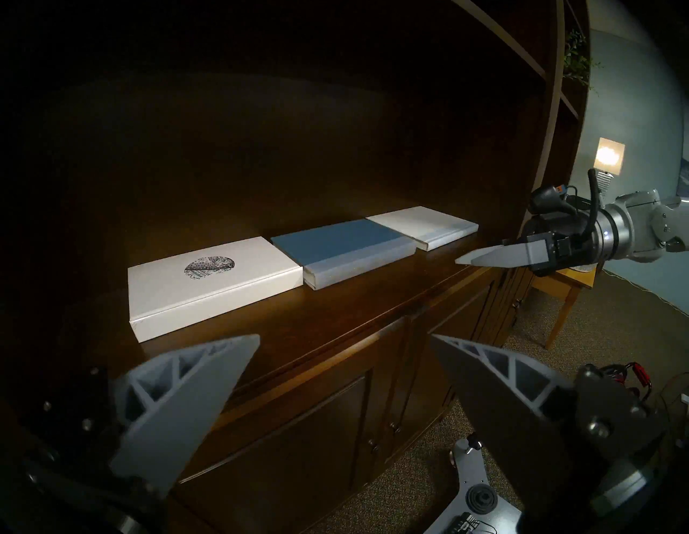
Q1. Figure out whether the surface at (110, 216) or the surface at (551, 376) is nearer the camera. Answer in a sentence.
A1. Of the two, the surface at (551, 376) and the surface at (110, 216), the one nearest the camera is the surface at (551, 376).

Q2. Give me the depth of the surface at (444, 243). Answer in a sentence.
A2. From where the picture was taken, the surface at (444, 243) is about 58.3 centimeters away.

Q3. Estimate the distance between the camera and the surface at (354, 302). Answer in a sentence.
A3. The estimated depth of the surface at (354, 302) from the camera is 38.3 centimeters.

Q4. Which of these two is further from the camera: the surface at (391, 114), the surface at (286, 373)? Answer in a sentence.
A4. Comparing how far the surface at (391, 114) and the surface at (286, 373) are from the camera, the farther is the surface at (391, 114).

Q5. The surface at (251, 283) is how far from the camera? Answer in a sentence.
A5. The camera's distance to the surface at (251, 283) comes out to 35.4 centimeters.

